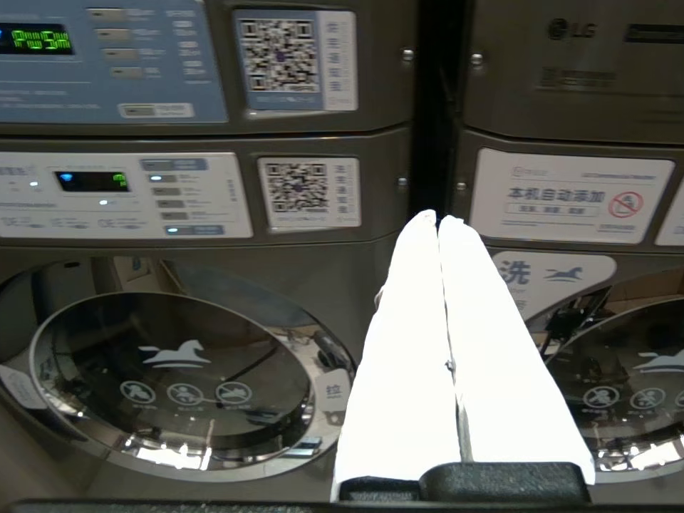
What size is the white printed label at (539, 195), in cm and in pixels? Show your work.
True span ≈ 19.2 cm
Opposite edges: (474, 191), (656, 204)
Apparent span = √((656 - 474)² + (204 - 191)²) = 182 px
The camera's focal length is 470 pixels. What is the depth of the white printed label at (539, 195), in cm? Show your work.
Distance from the camera = focal length · true span / apparent span = 470 · 19.2 / 182 = 49.6 cm
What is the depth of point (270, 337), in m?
0.655
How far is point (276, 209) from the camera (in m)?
0.510
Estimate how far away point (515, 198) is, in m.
0.498
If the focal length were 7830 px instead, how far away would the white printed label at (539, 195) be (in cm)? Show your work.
Distance from the camera = focal length · true span / apparent span = 7830 · 19.2 / 182 = 826.0 cm
